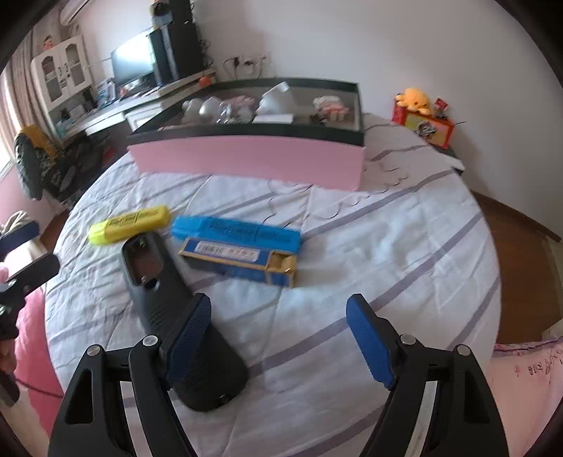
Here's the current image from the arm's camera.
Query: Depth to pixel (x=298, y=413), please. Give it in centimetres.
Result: 8.5 cm
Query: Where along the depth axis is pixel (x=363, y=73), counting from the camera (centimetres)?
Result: 85.6 cm
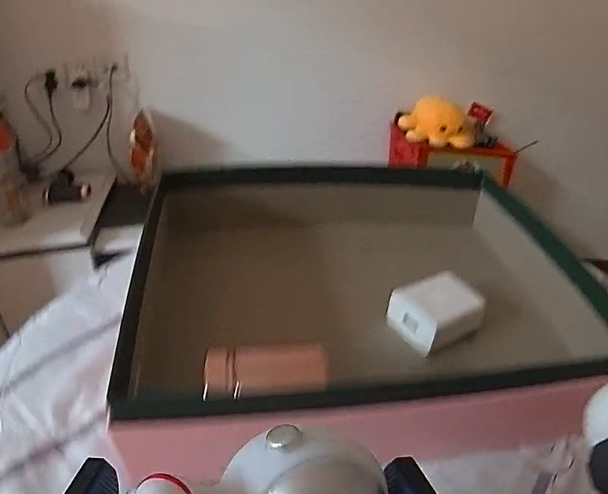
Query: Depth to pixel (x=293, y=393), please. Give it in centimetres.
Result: 16.6 cm
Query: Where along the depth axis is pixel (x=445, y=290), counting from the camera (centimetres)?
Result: 27.9 cm
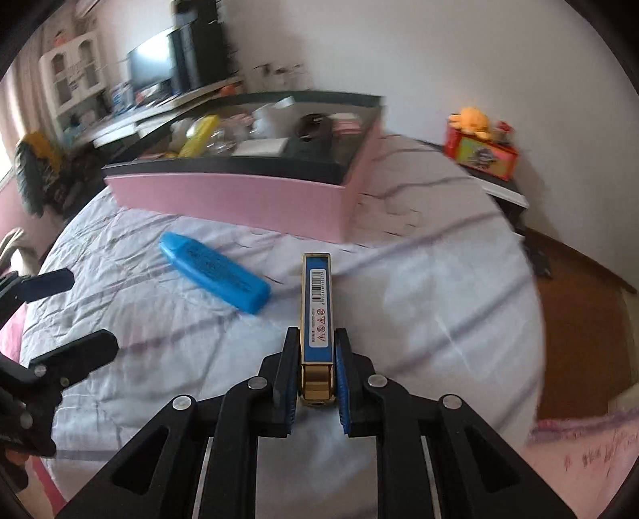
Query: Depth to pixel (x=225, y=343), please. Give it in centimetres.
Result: 12.1 cm
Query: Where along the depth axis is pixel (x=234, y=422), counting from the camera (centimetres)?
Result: 5.4 cm
